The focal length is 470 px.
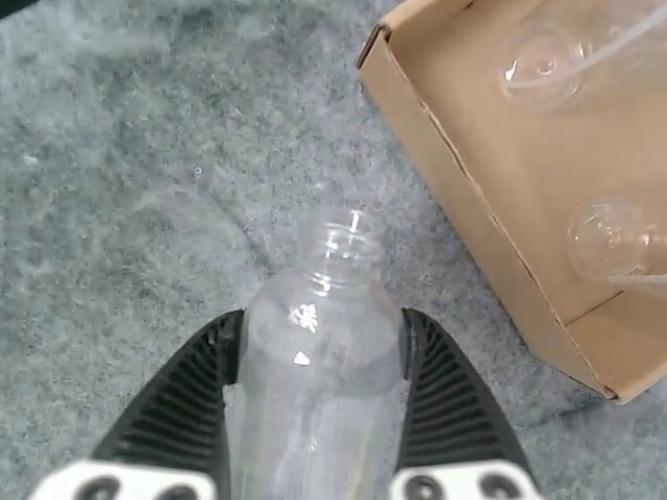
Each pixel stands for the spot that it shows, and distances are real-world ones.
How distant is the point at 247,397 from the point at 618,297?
169mm

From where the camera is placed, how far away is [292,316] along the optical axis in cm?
14.2

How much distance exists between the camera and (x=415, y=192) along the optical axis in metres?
0.199

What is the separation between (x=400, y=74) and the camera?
0.158 meters

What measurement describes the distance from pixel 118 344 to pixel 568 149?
0.210 m

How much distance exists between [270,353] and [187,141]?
100mm

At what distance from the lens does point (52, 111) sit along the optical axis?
181 mm

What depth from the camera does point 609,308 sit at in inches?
8.09

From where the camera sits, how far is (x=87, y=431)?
19.5 centimetres

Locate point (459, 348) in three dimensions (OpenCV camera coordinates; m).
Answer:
(0.029, 0.024, 0.115)

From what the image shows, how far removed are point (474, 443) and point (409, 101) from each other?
0.384ft

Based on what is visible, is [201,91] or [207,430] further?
[201,91]

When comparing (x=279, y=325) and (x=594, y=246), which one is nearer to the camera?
(x=279, y=325)

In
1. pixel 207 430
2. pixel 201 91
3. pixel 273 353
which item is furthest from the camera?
pixel 201 91

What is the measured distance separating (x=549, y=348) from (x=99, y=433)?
18.6 centimetres

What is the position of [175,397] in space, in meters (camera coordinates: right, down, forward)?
(-0.034, 0.030, 0.095)

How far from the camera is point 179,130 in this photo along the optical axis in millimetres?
187

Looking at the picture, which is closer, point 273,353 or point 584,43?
point 273,353

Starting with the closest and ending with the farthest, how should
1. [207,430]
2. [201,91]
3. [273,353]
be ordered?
[207,430], [273,353], [201,91]

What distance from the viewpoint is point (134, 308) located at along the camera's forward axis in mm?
192

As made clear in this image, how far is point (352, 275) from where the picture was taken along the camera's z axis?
15.3 centimetres

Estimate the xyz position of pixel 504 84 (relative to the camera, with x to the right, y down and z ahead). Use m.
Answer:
(0.070, -0.072, 0.203)
